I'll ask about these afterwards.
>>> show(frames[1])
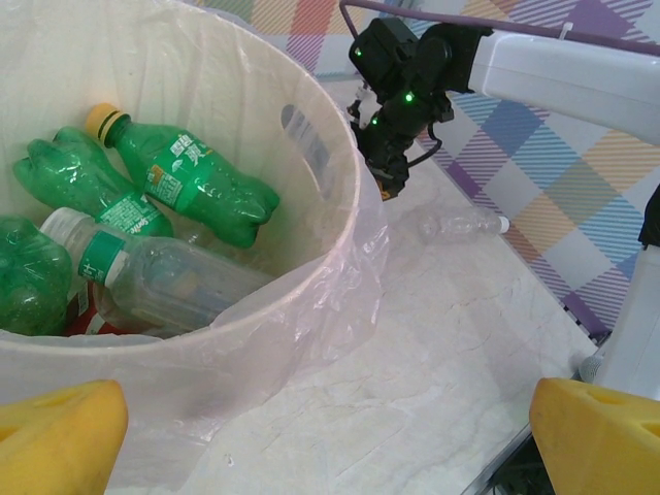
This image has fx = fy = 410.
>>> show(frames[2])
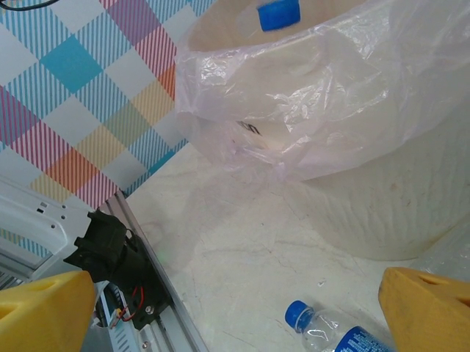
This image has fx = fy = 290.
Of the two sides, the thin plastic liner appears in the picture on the right.
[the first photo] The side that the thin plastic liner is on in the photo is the left.
